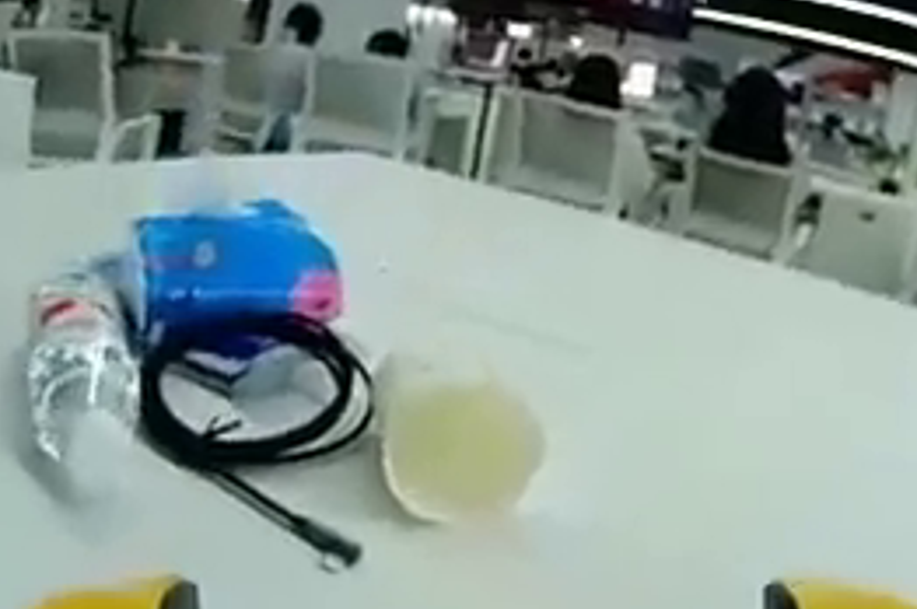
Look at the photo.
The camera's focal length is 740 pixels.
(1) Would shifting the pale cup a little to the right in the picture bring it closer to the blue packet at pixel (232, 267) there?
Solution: No
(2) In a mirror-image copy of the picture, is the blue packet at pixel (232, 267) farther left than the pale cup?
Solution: No
